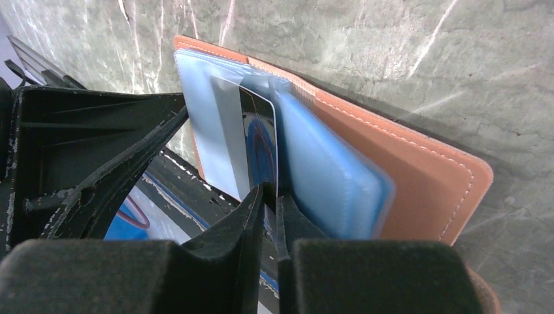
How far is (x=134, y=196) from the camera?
1.461 feet

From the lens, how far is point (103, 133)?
0.484 feet

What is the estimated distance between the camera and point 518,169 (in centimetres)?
7.8

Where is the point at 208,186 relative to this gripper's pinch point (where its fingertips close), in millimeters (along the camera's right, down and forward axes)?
(-54, 6, 81)

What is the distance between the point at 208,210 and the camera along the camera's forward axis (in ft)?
0.842

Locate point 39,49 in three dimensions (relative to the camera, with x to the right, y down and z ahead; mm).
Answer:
(-367, -160, 424)

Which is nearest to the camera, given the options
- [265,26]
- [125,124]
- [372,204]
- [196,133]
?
[372,204]

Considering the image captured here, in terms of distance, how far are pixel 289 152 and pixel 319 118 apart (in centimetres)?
1.9

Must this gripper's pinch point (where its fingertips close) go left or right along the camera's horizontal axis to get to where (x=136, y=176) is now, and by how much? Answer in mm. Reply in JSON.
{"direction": "left", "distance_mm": 74}

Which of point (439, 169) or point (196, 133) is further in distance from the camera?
point (196, 133)

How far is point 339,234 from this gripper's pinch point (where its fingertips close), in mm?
53

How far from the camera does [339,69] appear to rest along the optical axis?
0.330ft

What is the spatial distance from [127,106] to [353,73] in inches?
5.13

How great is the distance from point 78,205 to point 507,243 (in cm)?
16.1

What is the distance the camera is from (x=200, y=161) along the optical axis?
0.643 feet

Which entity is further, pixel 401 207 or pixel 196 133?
pixel 196 133

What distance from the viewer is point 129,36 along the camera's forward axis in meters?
0.199

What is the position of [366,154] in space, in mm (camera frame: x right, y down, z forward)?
(30, -1, 103)

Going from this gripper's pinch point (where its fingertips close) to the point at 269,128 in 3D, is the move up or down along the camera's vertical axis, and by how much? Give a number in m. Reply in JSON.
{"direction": "up", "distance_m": 0.030}

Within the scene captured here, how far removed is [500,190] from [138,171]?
160 mm

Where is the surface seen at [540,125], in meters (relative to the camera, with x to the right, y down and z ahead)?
(0.065, -0.008, 0.070)

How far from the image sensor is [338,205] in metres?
0.101

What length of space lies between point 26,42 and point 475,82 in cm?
63.1

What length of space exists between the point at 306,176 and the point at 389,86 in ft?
0.147

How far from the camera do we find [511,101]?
72 millimetres

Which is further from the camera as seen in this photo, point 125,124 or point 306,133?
point 125,124

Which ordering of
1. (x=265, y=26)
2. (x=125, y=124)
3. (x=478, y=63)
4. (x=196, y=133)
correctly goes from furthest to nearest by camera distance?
(x=196, y=133) → (x=125, y=124) → (x=265, y=26) → (x=478, y=63)
